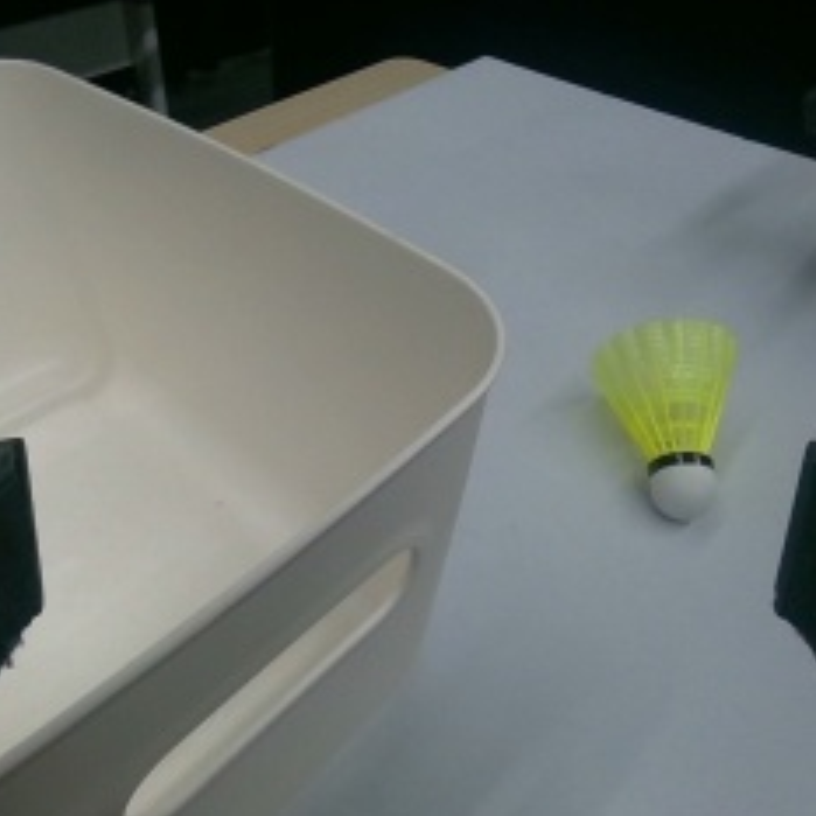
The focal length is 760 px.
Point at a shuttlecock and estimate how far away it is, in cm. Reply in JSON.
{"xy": [667, 362], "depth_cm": 33.0}
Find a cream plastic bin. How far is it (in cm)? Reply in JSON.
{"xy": [145, 313], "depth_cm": 33.4}
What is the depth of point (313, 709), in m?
0.195
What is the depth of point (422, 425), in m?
0.232
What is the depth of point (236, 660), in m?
0.142
